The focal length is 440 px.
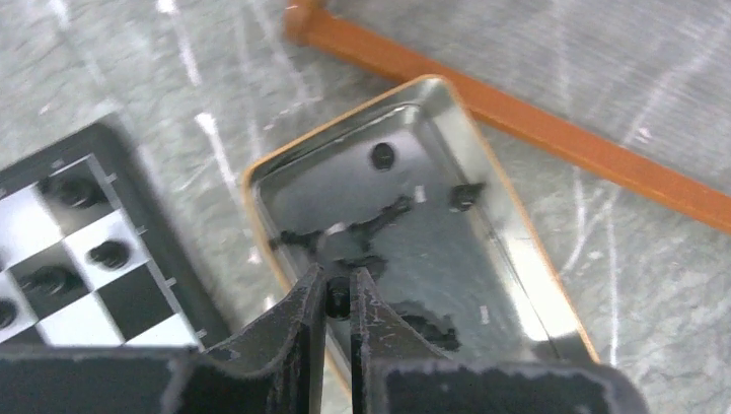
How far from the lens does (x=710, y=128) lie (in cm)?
29.3

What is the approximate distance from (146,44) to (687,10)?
1.142 ft

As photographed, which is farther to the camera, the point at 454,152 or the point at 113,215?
the point at 454,152

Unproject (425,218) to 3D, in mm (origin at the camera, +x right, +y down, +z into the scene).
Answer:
(36, 7, 263)

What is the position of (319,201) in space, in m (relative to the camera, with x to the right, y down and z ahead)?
(-0.027, -0.003, 0.256)

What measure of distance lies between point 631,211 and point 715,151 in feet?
0.24

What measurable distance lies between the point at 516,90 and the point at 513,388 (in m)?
0.27

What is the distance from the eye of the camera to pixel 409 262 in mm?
260

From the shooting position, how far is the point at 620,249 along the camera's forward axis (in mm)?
280

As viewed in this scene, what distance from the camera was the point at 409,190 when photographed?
26.3 cm

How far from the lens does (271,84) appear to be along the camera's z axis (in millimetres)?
261

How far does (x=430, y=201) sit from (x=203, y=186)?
0.13 meters

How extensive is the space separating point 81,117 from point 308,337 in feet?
0.76

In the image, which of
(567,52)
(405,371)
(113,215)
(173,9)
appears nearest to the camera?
(405,371)

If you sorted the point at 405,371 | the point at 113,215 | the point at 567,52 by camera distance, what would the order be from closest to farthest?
1. the point at 405,371
2. the point at 113,215
3. the point at 567,52

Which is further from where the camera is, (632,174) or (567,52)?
(567,52)

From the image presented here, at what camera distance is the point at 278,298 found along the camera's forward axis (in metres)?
0.25

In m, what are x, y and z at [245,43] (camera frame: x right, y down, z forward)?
(-0.071, -0.097, 0.261)

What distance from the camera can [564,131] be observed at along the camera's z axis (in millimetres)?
257

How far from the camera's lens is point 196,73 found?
0.841ft

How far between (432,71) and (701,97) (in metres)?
0.19

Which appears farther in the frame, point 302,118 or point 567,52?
point 567,52

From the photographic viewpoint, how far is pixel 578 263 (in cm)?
27.5
